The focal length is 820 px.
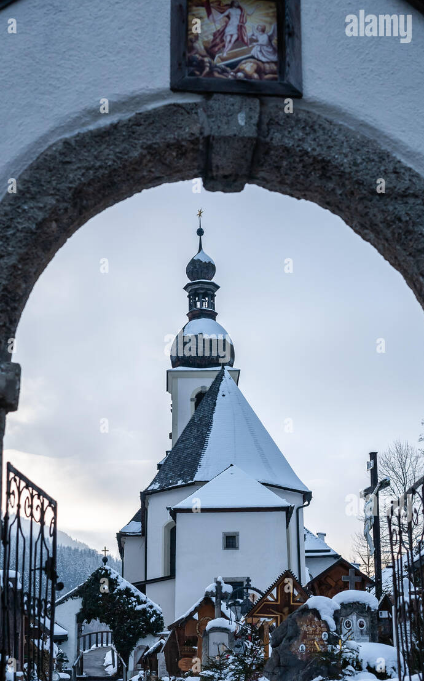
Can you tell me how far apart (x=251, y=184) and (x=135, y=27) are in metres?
1.41

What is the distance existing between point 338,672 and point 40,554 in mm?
5225

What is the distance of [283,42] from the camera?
244 inches

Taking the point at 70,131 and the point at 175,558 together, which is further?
the point at 175,558

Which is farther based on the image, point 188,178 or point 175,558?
point 175,558

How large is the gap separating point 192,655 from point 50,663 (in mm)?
12434

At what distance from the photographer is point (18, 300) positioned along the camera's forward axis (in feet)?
17.9

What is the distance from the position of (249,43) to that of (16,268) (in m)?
2.44

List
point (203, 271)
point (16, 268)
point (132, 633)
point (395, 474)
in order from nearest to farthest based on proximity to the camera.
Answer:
1. point (16, 268)
2. point (132, 633)
3. point (395, 474)
4. point (203, 271)

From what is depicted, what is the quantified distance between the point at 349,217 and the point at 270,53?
1352mm

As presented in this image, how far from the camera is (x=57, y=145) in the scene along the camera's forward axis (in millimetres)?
5695

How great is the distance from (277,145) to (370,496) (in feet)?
42.1

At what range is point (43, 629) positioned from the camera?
20.6 ft

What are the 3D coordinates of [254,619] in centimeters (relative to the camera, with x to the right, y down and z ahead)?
(83, 551, 1610)

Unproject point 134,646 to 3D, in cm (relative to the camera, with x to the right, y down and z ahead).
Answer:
(-221, 877, 2321)

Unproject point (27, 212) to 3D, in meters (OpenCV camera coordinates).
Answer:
(-1.24, -0.86, 5.55)

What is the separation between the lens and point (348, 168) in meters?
5.95

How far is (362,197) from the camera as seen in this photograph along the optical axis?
19.6 ft

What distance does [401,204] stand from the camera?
19.3ft

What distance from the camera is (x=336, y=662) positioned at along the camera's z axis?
9990 millimetres

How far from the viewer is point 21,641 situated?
6606 millimetres

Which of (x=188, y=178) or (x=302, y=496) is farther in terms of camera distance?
(x=302, y=496)

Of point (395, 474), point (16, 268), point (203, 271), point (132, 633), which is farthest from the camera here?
point (203, 271)
